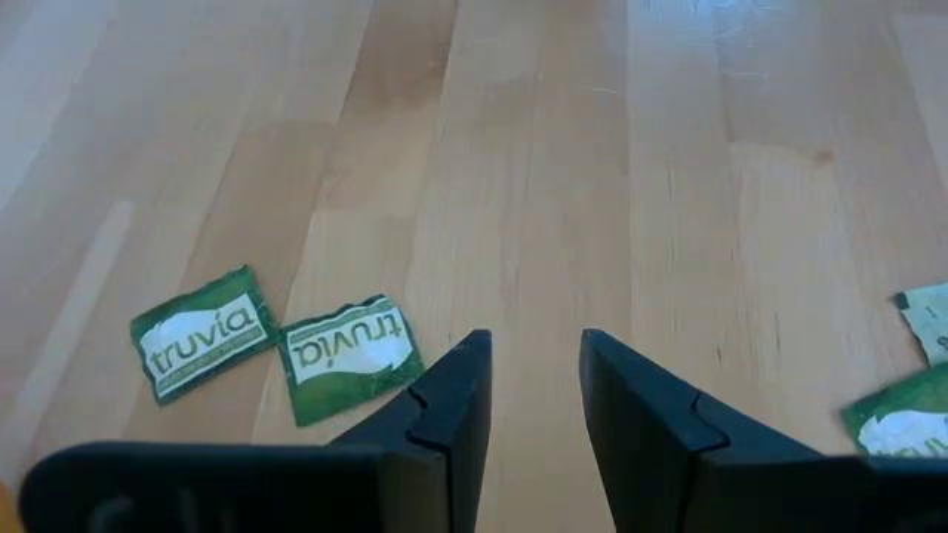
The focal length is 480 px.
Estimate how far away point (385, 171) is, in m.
0.222
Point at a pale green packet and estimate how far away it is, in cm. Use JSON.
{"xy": [350, 356], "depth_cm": 18.4}
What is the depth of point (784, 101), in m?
0.237
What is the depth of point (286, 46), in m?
0.256
